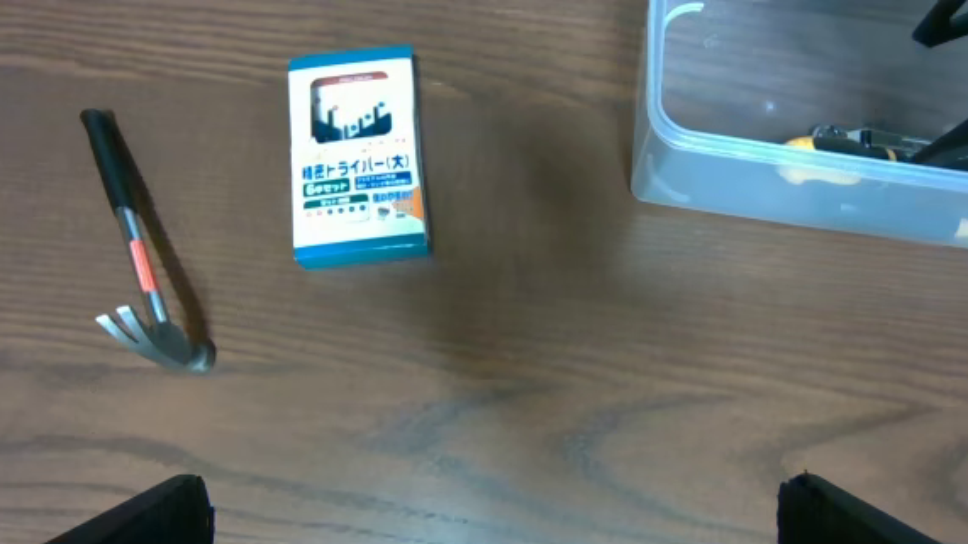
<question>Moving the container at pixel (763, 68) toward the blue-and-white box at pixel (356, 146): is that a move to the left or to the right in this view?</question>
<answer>left</answer>
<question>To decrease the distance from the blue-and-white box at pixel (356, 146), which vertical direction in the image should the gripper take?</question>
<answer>up</answer>
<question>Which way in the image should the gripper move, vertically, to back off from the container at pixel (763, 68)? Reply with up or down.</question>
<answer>down</answer>
